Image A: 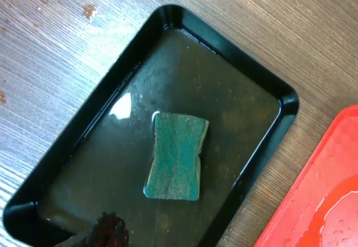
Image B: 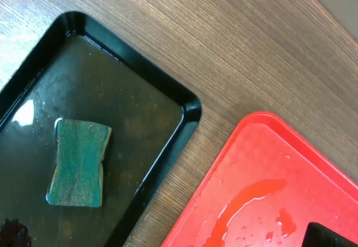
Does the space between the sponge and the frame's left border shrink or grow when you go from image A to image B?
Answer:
Shrink.
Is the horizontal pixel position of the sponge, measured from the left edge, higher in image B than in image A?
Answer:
No.
